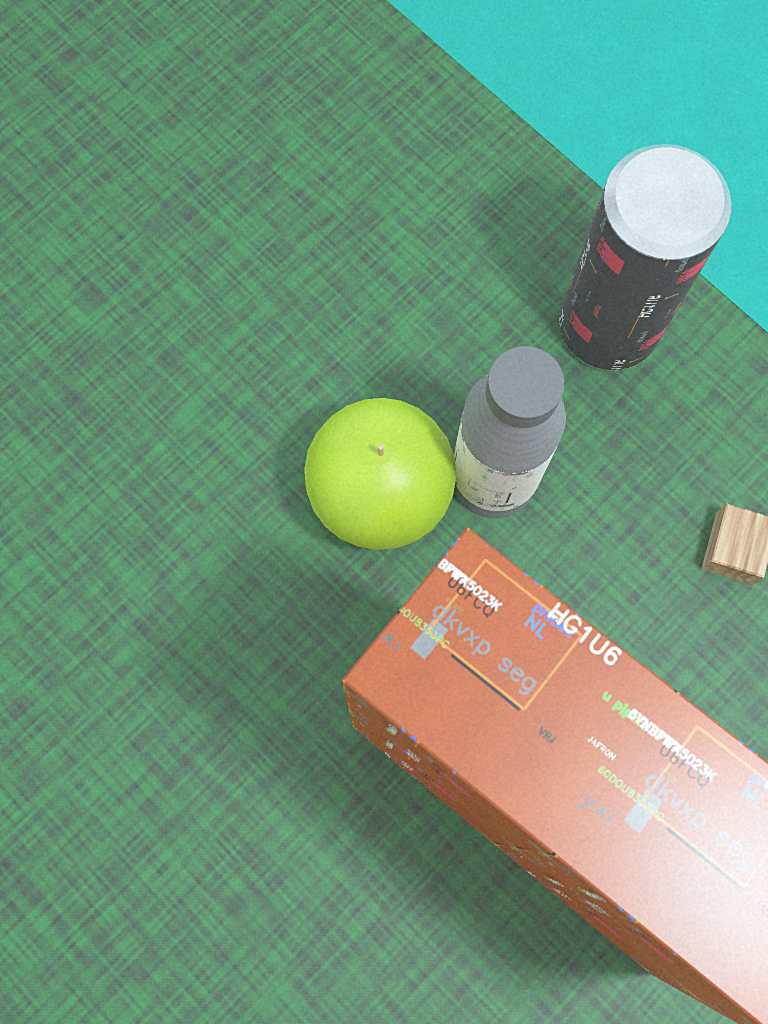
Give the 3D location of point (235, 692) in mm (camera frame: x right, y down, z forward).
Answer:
(-71, 87, 573)

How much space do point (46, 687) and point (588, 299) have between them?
0.317 meters

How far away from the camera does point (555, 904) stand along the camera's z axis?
21.65 inches

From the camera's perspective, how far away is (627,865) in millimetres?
362

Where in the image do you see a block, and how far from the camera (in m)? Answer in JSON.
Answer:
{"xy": [738, 545], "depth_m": 0.573}

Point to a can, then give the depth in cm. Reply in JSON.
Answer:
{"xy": [642, 254], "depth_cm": 49.1}

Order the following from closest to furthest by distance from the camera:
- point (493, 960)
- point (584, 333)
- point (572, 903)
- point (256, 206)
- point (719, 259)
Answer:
point (572, 903)
point (493, 960)
point (584, 333)
point (256, 206)
point (719, 259)

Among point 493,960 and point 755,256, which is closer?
point 493,960

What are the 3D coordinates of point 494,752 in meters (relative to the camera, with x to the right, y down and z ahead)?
(0.034, 0.075, 0.370)

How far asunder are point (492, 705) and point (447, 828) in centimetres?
20.4

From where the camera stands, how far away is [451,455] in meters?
0.555

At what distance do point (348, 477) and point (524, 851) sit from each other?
0.182 metres

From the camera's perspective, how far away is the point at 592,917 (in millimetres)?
492

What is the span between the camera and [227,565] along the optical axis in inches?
23.17

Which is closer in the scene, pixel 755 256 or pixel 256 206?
pixel 256 206

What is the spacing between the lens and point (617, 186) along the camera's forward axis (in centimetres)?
49.3

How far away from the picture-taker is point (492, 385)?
470 millimetres

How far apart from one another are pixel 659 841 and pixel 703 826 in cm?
1.4

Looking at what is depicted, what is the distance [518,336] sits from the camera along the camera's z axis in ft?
2.034
